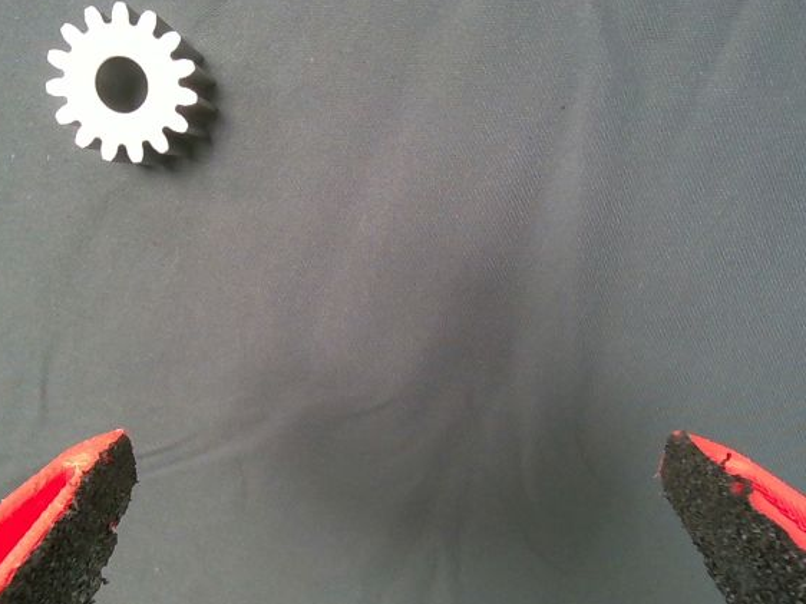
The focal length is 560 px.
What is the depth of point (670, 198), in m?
0.183
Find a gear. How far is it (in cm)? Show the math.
Position in the image: (128, 92)
Endpoints: (74, 123), (179, 36)
Size in pixels = √((179 − 74)² + (123 − 36)²) = 136 px
Real size ≈ 3.8 cm
Distance = focal length × real size / size in pixels = 560 × 3.8 / 136 = 15.6 cm
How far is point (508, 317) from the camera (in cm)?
19.2
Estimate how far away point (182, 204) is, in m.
0.181
